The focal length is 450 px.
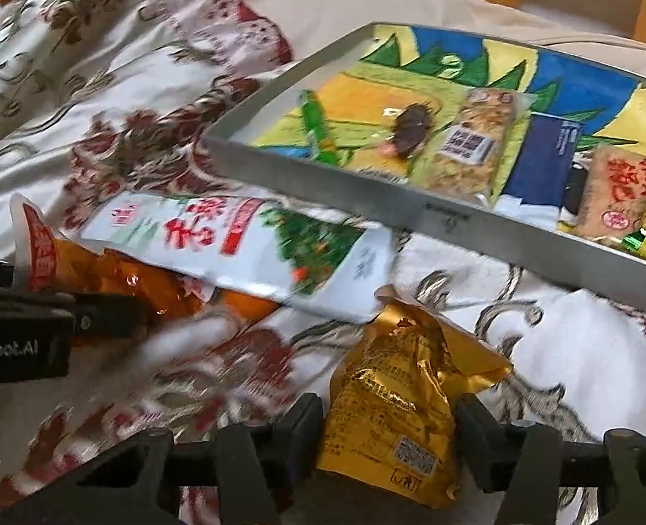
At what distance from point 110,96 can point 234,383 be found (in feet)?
0.959

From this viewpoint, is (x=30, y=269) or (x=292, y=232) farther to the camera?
(x=292, y=232)

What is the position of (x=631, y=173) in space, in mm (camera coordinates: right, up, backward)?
(190, 61, -234)

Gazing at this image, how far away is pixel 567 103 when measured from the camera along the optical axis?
1.108 feet

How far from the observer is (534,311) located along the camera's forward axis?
0.637 ft

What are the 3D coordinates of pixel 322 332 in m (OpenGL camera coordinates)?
(0.000, -0.032, -0.205)

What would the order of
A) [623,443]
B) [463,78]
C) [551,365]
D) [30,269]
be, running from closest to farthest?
1. [623,443]
2. [30,269]
3. [551,365]
4. [463,78]

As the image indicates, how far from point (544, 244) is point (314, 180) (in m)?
0.140

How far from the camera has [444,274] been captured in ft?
0.758

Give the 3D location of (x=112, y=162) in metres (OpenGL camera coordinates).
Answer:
(-0.159, 0.076, -0.309)

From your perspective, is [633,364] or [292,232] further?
[292,232]

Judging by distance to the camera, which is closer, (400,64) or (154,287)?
(154,287)

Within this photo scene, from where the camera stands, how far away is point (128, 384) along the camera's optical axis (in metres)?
0.183

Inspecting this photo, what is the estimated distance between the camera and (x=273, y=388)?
18.5 cm

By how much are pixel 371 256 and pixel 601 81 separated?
29.6cm

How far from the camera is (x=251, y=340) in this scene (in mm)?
199

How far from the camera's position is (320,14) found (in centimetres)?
46.6

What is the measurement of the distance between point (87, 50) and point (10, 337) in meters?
0.459

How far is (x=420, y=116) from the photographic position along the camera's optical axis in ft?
1.101

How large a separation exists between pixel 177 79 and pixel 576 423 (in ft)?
1.341

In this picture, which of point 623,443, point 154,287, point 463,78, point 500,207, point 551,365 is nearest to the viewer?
point 623,443

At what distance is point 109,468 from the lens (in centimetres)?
7.5

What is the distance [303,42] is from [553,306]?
0.404m
